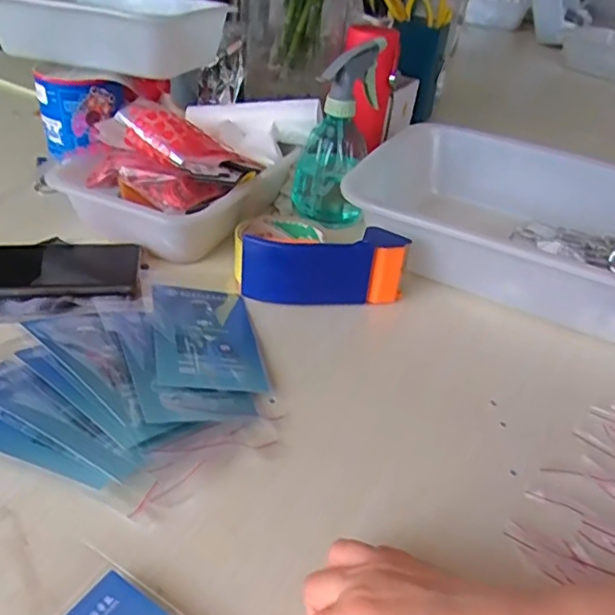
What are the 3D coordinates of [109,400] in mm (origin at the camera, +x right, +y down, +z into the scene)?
(-128, 60, 373)

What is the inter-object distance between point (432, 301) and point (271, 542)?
293 mm

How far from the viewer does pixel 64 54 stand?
61.0 cm

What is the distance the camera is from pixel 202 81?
741mm

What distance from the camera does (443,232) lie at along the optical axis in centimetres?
50.0

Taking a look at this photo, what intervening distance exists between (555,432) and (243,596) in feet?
0.82

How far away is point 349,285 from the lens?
50.7 centimetres

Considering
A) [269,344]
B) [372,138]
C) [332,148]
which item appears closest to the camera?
[269,344]

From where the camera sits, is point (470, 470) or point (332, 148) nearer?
point (470, 470)

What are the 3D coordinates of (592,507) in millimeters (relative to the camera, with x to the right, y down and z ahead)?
(179, 126, 362)

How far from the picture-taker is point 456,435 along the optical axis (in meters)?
0.41

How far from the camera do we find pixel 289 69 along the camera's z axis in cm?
70.0

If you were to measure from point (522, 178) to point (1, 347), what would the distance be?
0.58 meters

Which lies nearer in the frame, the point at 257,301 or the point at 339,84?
the point at 257,301

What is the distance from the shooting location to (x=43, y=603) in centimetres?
29.0

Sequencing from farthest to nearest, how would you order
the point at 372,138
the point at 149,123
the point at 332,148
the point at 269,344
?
the point at 372,138 > the point at 332,148 > the point at 149,123 > the point at 269,344

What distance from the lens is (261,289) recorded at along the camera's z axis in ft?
1.69

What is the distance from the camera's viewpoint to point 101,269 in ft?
1.82

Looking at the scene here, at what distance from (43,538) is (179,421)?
9.8cm

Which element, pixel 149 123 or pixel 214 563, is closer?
pixel 214 563

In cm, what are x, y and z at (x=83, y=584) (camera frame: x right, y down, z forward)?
(-11.6, 14.4, 29.7)

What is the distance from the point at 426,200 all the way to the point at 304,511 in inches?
17.36

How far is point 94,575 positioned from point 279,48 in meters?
0.60
